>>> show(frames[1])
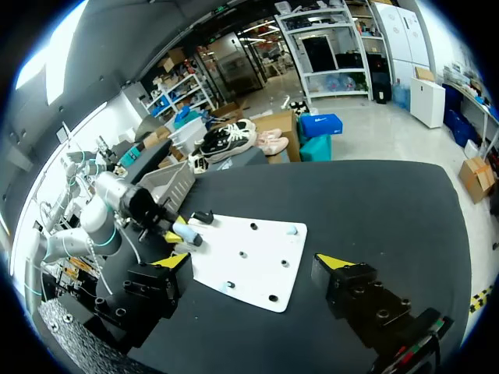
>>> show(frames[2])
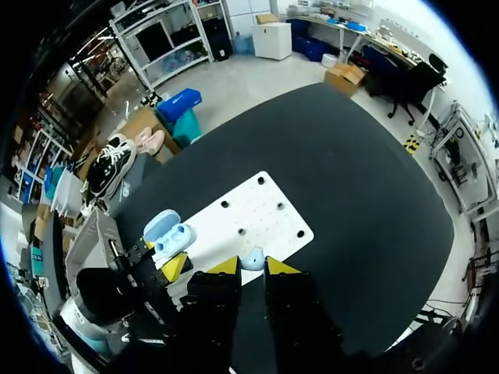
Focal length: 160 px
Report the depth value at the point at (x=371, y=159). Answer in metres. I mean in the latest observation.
0.30 m
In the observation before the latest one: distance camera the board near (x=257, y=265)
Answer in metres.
0.26 m
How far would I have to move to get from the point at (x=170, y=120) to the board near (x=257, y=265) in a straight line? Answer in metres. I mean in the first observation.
3.00 m
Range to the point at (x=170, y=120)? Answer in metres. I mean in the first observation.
2.44 m
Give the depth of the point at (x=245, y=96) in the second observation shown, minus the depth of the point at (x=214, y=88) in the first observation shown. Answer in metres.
-1.27 m
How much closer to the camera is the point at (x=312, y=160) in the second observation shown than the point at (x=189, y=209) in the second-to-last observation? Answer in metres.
0.15 m
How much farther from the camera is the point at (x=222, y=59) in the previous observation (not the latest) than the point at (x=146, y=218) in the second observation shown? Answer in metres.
3.50 m
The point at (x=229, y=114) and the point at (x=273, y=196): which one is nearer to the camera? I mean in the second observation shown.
the point at (x=273, y=196)
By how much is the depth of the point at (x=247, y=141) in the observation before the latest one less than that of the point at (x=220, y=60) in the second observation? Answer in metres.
1.31 m
